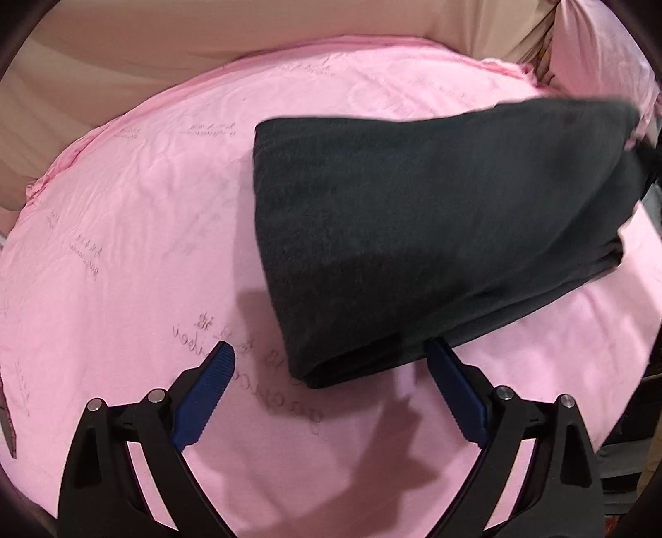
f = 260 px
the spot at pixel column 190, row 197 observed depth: 19.5 cm
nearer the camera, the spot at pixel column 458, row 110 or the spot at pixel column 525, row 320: the spot at pixel column 525, row 320
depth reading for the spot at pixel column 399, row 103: 25.5 cm
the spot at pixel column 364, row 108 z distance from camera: 25.1 cm
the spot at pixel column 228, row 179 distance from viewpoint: 20.2 cm
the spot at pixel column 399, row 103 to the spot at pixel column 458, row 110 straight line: 8.1 cm
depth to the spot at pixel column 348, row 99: 26.5 cm
